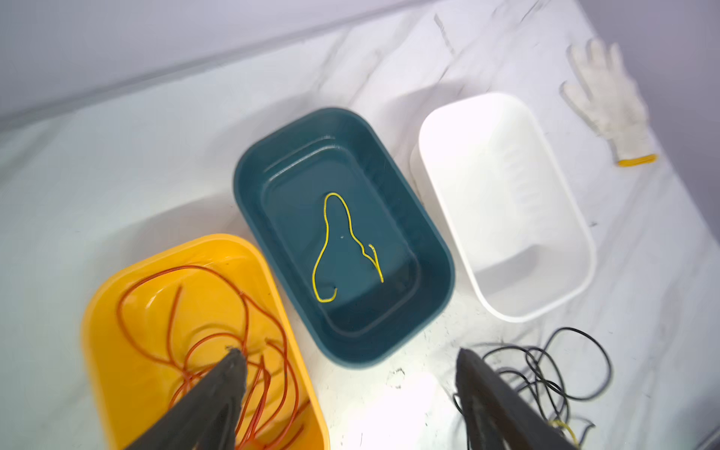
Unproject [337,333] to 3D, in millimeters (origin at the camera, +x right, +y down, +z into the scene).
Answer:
(-19, 123, 298)

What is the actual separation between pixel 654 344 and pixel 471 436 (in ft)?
1.579

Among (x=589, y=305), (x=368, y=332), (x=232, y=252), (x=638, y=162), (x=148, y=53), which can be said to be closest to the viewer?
(x=232, y=252)

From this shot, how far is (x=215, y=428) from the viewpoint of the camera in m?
0.077

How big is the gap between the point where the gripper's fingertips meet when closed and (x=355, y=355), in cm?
18.0

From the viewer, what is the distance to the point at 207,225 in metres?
0.305

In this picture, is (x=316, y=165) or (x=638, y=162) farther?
(x=638, y=162)

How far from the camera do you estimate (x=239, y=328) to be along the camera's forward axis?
28.9cm

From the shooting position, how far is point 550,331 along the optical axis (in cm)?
34.1

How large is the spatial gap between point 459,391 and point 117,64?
1.553 feet

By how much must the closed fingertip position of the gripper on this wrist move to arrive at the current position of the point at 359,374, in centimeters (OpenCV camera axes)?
(0.8, 11.9, 20.6)

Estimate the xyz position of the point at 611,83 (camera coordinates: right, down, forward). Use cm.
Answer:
(43.1, -21.6, 42.2)

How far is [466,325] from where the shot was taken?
32.7cm

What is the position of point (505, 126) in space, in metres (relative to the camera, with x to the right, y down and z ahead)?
(0.207, -0.122, 0.345)

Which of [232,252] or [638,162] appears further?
[638,162]

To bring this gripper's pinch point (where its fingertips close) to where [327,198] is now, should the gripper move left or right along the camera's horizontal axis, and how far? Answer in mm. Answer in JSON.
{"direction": "left", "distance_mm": 33}

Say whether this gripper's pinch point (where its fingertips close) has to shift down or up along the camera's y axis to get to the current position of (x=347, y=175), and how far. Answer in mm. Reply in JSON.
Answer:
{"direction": "up", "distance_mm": 108}

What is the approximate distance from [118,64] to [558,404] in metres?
0.693

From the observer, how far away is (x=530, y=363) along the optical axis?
0.330 meters

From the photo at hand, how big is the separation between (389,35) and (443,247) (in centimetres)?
31.5

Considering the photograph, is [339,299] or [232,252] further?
[339,299]

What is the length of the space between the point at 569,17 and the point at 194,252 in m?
0.673

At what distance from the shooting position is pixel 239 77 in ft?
1.122

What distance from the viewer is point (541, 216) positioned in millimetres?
341

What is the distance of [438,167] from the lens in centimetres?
35.5

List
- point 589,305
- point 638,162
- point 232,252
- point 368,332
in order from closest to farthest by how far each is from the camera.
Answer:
point 232,252, point 368,332, point 589,305, point 638,162

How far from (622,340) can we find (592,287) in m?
0.076
